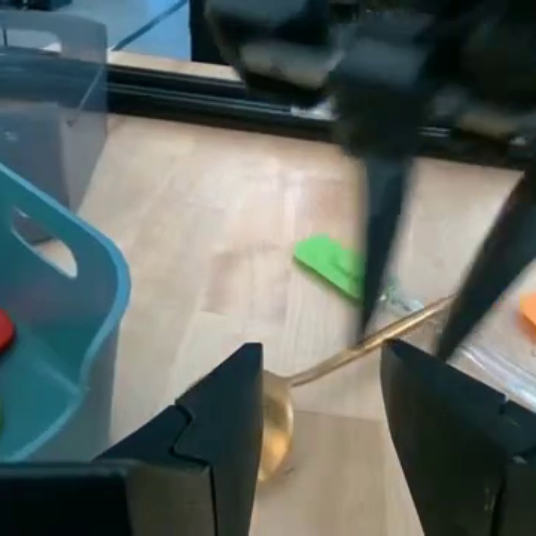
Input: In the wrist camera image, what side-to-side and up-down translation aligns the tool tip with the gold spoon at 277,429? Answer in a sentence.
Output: For the TCP to aim directly at the gold spoon at 277,429, the required in-plane correction is 9 millimeters to the left and 66 millimeters down.
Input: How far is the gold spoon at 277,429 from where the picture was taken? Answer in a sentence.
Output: In this image, the depth of the gold spoon at 277,429 is roughly 188 millimeters.
